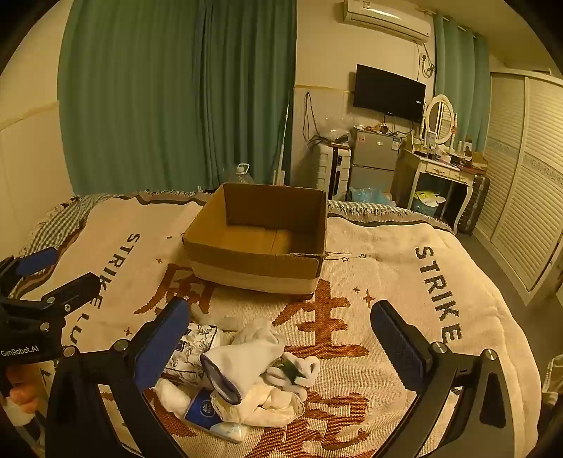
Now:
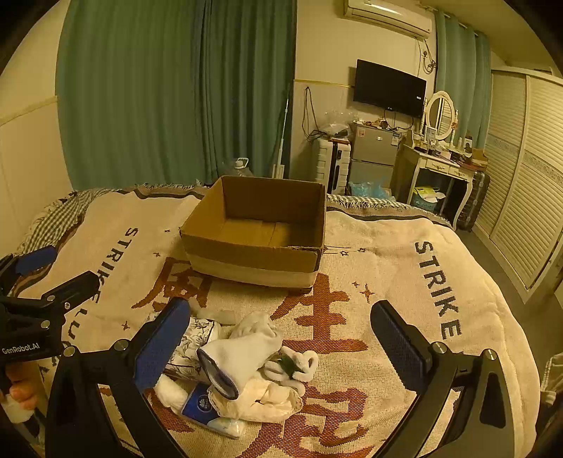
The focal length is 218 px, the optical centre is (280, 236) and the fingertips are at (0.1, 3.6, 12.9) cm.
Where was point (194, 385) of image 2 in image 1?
[197, 391]
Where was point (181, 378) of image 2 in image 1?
[184, 383]
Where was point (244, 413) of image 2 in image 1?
[246, 418]
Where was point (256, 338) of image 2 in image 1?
[259, 344]
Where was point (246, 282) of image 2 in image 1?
[247, 288]
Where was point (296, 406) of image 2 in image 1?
[298, 411]
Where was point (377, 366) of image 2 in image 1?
[378, 371]
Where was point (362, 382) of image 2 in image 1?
[364, 386]
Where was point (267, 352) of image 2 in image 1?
[270, 358]
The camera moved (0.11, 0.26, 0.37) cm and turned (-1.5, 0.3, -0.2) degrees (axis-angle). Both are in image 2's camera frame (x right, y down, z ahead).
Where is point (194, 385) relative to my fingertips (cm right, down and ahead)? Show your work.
In image 1: (197, 391)
Lens distortion: too large to triangulate
Estimated depth ~ 21.4 cm
Right of the camera ~ -11.1 cm
Down from the camera ~ 19.1 cm
From the fingertips = (right, down, depth) - fingertips = (-11.1, 19.1, 21.4) - (0.1, 3.6, 12.9) = (-11.2, 15.5, 8.5) cm
If I closed now, would that point be between the fingertips? no
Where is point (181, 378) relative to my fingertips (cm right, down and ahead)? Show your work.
In image 1: (184, 383)
Lens distortion: too large to triangulate
Estimated depth ~ 21.4 cm
Right of the camera ~ -12.8 cm
Down from the camera ~ 18.2 cm
From the fingertips = (right, down, depth) - fingertips = (-12.8, 18.2, 21.4) - (0.1, 3.6, 12.9) = (-12.9, 14.6, 8.5) cm
If I closed now, would that point be between the fingertips? no
